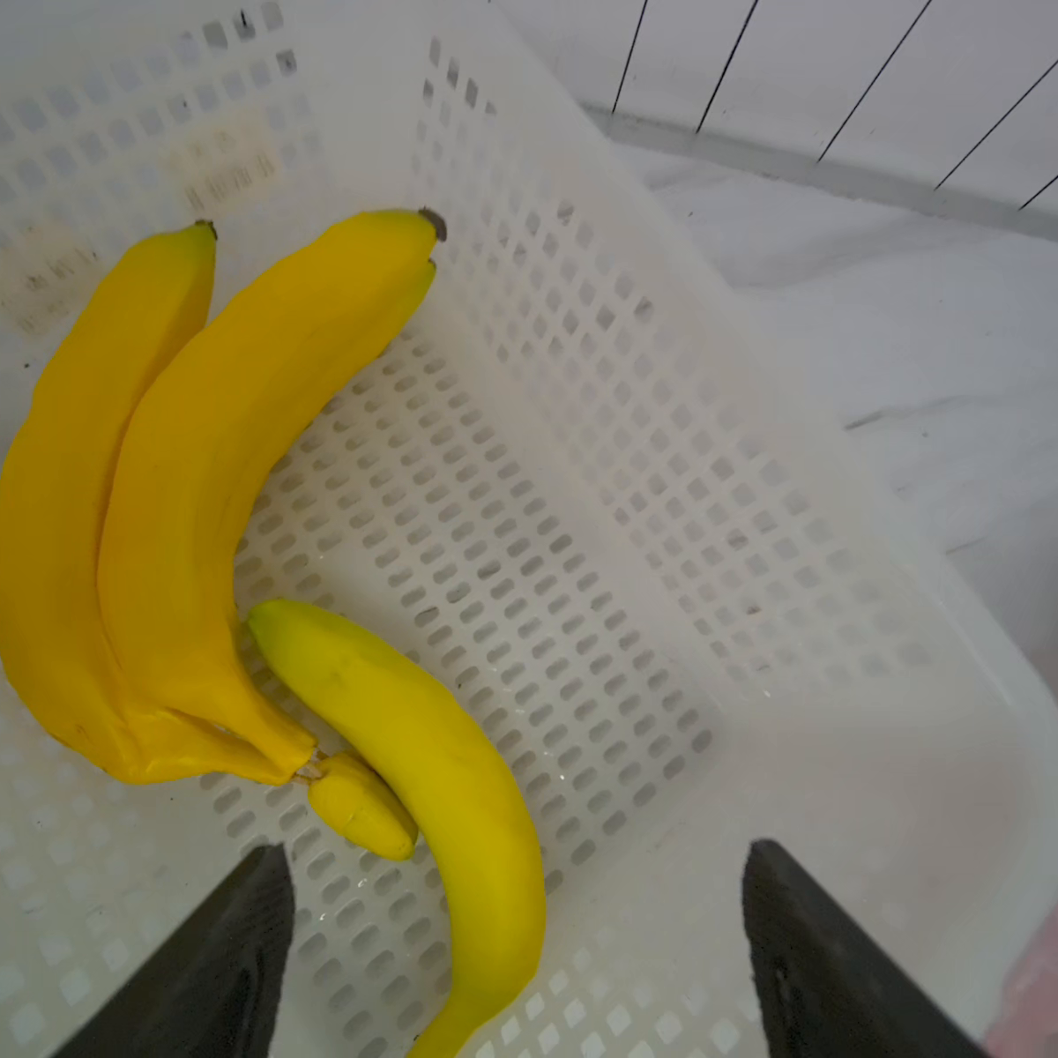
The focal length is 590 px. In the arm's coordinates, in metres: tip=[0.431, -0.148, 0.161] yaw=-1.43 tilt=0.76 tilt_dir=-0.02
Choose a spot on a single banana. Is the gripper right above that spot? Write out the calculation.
Single banana: pixel (427, 771)
Going straight down, the gripper lands at: (446, 790)
Offset right in the image ≈ -0.006 m
Offset up in the image ≈ 0.006 m
Image right, in the arm's axes = (cos(yaw), sin(yaw)) = (cos(-1.43), sin(-1.43)) = (0.140, -0.990)
Image up, in the arm's axes = (-sin(yaw), cos(yaw)) = (0.990, 0.140)
Move = offset right × image right + offset up × image up = -0.006 × (0.140, -0.990) + 0.006 × (0.990, 0.140) = (0.005, 0.007) m
Target = tip + move = (0.431, -0.148) + (0.005, 0.007) = (0.436, -0.141) m
Distance to move = √(0.005² + 0.007²) = 0.009 m
Lined up (within 0.02 m)? 0.009 < 0.02, so yes
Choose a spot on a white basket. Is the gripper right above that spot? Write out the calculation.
White basket: pixel (811, 513)
Going straight down, the gripper lands at: (446, 790)
Offset right in the image ≈ 0.101 m
Offset up in the image ≈ 0.074 m
Image right, in the arm's axes = (cos(yaw), sin(yaw)) = (cos(-1.43), sin(-1.43)) = (0.140, -0.990)
Image up, in the arm's axes = (-sin(yaw), cos(yaw)) = (0.990, 0.140)
Move = offset right × image right + offset up × image up = 0.101 × (0.140, -0.990) + 0.074 × (0.990, 0.140) = (0.087, -0.090) m
Target = tip + move = (0.431, -0.148) + (0.087, -0.090) = (0.518, -0.238) m
Distance to move = √(0.087² + (-0.090)²) = 0.125 m
Lined up (within 0.02 m)? 0.125 ≥ 0.02, so no
